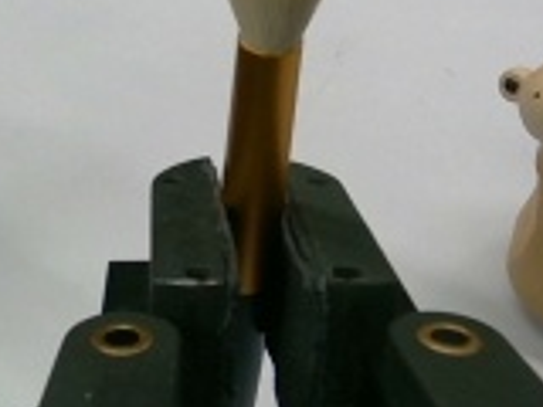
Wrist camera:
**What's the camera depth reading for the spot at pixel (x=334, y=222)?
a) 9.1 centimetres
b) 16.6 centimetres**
a

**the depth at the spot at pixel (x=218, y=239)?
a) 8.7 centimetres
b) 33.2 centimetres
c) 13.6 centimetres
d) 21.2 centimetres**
a

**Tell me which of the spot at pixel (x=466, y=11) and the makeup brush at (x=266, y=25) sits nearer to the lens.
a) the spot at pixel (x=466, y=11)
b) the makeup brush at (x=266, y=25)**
b

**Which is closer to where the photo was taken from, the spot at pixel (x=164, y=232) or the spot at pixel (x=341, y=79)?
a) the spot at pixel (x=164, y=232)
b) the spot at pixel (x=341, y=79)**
a

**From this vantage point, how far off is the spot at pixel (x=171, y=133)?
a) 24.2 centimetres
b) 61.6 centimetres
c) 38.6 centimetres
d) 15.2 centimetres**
c

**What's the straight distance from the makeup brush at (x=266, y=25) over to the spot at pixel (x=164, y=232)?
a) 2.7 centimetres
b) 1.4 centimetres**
a

